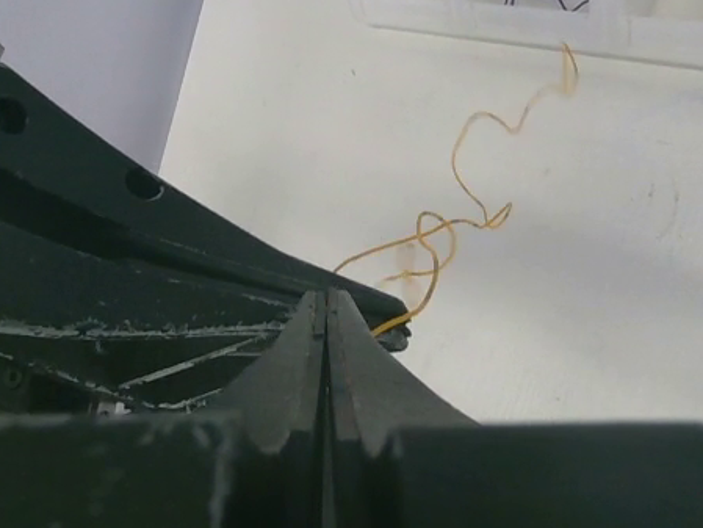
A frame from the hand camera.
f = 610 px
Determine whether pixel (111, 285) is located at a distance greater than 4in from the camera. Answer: Yes
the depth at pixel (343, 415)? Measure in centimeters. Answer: 7.8cm
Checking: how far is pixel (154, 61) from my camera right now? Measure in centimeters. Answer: 83.0cm
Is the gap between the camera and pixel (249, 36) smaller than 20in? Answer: No
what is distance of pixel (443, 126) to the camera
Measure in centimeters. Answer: 53.0cm
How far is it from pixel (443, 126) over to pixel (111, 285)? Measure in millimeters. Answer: 434mm
